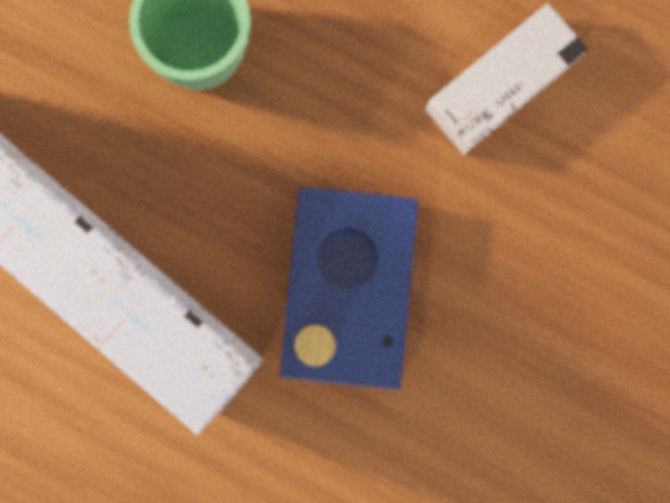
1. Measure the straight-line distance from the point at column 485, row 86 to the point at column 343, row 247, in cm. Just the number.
9.3
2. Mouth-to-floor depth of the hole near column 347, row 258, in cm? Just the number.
1.1
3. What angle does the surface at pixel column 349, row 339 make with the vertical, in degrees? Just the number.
90
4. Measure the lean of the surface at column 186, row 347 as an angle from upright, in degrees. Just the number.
90
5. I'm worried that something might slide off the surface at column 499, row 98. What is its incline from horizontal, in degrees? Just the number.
0
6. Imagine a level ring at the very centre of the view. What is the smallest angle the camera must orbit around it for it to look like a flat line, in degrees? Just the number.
86
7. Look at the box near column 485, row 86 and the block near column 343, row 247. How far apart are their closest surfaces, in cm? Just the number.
3.1
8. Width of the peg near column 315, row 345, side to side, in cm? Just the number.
1.6
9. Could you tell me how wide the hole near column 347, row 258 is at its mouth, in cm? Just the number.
2.6
